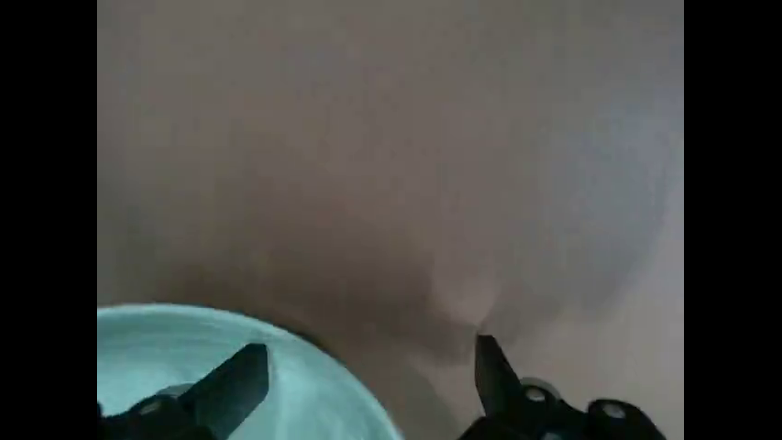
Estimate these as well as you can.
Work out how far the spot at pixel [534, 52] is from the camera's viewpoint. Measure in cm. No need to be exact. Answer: Approx. 11 centimetres.
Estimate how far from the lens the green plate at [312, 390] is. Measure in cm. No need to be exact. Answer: Approx. 15 centimetres.
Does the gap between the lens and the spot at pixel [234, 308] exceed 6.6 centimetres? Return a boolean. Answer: True
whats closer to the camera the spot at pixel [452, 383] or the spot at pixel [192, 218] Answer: The spot at pixel [192, 218].
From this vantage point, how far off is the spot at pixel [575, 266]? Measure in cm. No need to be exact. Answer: Approx. 14 centimetres.
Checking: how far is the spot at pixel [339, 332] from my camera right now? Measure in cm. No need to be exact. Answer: Approx. 14 centimetres.
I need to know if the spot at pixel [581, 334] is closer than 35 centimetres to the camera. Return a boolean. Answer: True
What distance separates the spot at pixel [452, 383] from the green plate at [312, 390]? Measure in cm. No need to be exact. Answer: Approx. 6 centimetres.
